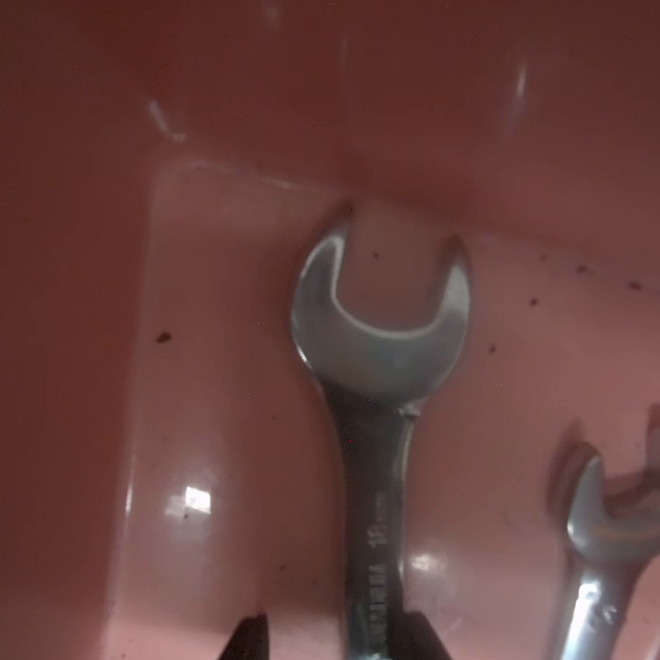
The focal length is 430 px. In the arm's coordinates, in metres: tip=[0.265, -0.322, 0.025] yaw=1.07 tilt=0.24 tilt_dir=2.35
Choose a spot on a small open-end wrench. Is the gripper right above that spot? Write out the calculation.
Small open-end wrench: pixel (379, 371)
Where the gripper would land: (336, 609)
Offset right in the image ≈ 0.009 m
Offset up in the image ≈ 0.052 m
Image right, in the arm's axes = (cos(yaw), sin(yaw)) = (cos(1.07), sin(1.07)) = (0.480, 0.877)
Image up, in the arm's axes = (-sin(yaw), cos(yaw)) = (-0.877, 0.480)
Move = offset right · image right + offset up · image up = 0.009 · (0.480, 0.877) + 0.052 · (-0.877, 0.480) = (-0.041, 0.033) m
Target = tip + move = (0.265, -0.322) + (-0.041, 0.033) = (0.224, -0.289) m
Distance to move = √((-0.041)² + 0.033²) = 0.053 m
Lined up (within 0.02 m)? 0.053 ≥ 0.02, so no
